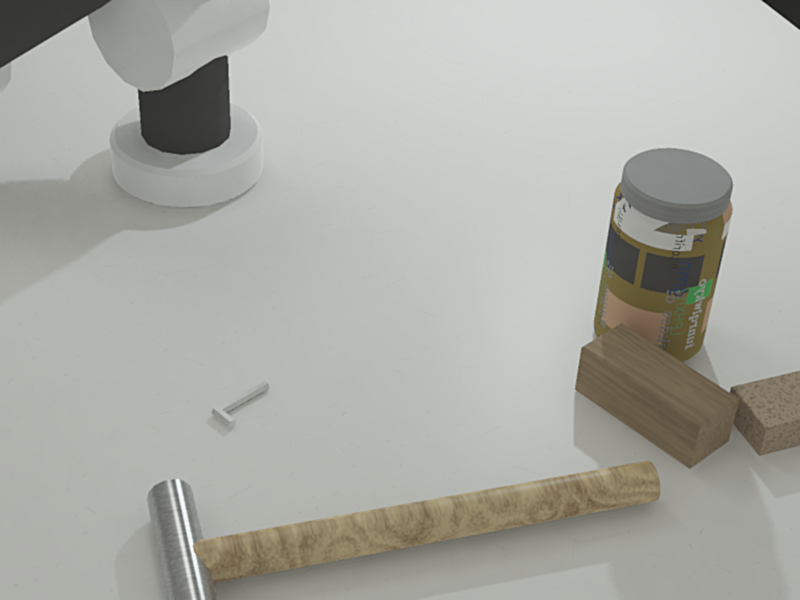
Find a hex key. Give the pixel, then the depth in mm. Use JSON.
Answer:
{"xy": [238, 402], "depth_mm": 900}

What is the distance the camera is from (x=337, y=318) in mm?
979

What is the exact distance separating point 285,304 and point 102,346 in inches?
5.13

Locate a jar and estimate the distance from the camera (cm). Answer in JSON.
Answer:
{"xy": [665, 248], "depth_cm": 88.6}

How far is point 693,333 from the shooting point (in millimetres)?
936

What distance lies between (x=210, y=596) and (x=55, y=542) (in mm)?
113

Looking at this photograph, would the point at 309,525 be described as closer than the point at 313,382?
Yes

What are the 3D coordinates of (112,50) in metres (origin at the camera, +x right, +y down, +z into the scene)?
(-0.210, -0.182, 1.029)

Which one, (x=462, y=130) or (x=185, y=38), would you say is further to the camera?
(x=462, y=130)

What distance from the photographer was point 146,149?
1.08 metres

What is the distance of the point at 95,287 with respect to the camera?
1.00 meters

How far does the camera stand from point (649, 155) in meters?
0.91

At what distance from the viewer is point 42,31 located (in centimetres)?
99.6

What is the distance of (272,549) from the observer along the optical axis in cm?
77.9

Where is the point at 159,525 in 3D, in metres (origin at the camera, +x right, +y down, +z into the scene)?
(-0.135, 0.127, 0.790)

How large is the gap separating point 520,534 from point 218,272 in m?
0.32

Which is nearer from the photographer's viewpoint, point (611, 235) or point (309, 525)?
point (309, 525)

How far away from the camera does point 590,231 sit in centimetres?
107.6

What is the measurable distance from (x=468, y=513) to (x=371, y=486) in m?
0.07
